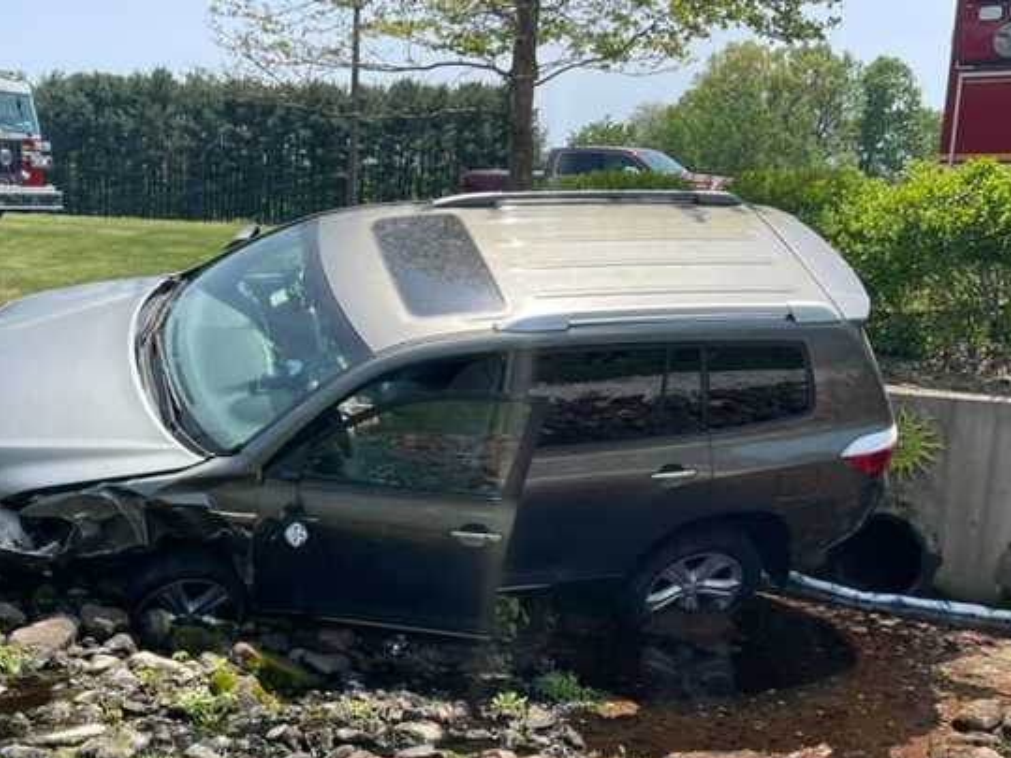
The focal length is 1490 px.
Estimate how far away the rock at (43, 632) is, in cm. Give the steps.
Endpoints: (14, 647), (78, 622)
Actual span: about 31.0 cm
Span in the image = sqrt((78 - 14)^2 + (647 - 622)^2) = 69 px
Distance = focal length * actual span / span in the image = 1490 * 31.0 / 69 = 669.4 cm
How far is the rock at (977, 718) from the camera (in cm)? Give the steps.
Endpoints: (952, 717), (1004, 717)
Actual span: about 26.0 cm
Span in the image = 1004 - 952 = 52 px
Distance = focal length * actual span / span in the image = 1490 * 26.0 / 52 = 745.0 cm
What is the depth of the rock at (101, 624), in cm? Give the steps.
Endpoints: (80, 621), (128, 621)
Actual span: about 22.2 cm
Span in the image = 128 - 80 = 48 px
Distance = focal length * actual span / span in the image = 1490 * 22.2 / 48 = 689.1 cm
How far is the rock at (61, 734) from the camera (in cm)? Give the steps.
Endpoints: (29, 743), (107, 726)
Actual span: about 31.3 cm
Span in the image = sqrt((107 - 29)^2 + (743 - 726)^2) = 80 px
Distance = focal length * actual span / span in the image = 1490 * 31.3 / 80 = 583.0 cm
